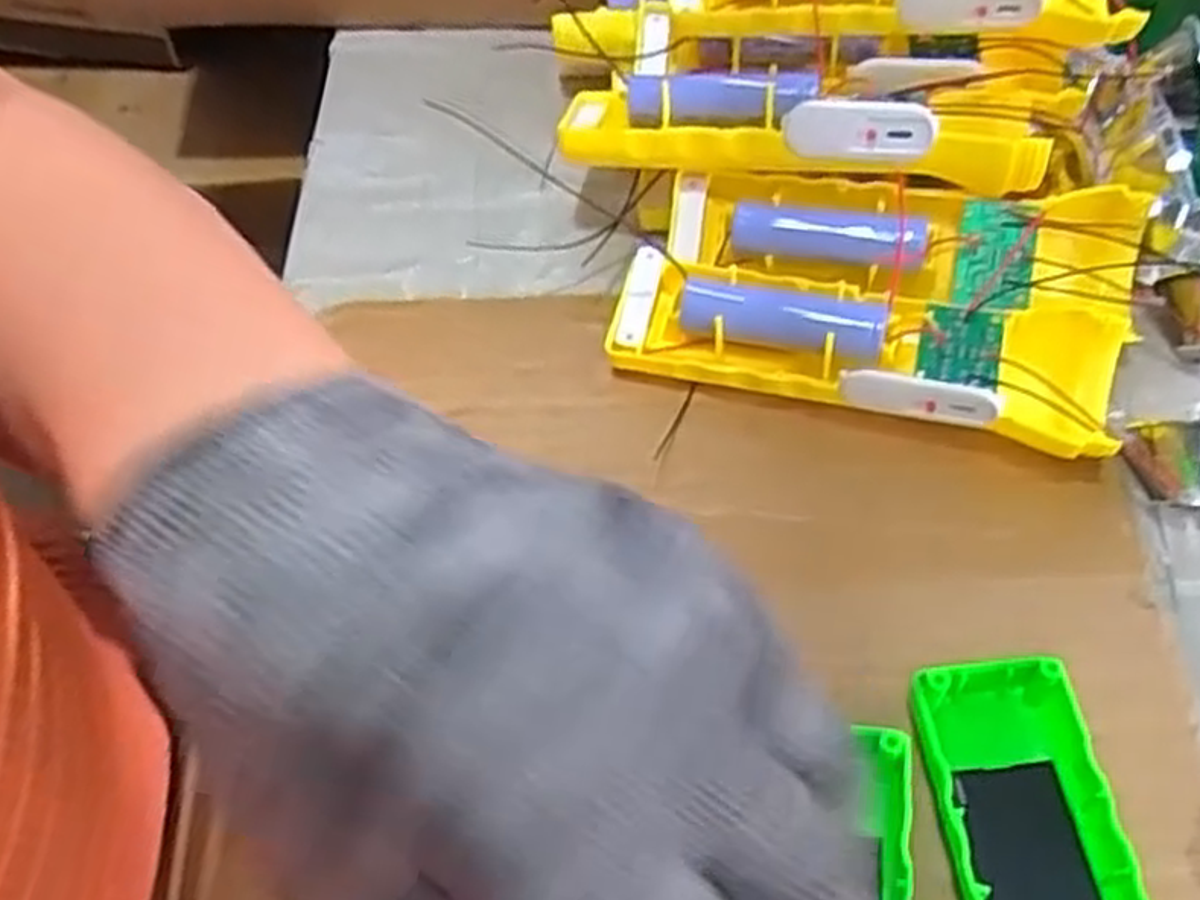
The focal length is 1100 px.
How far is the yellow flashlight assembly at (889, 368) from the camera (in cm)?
35.9
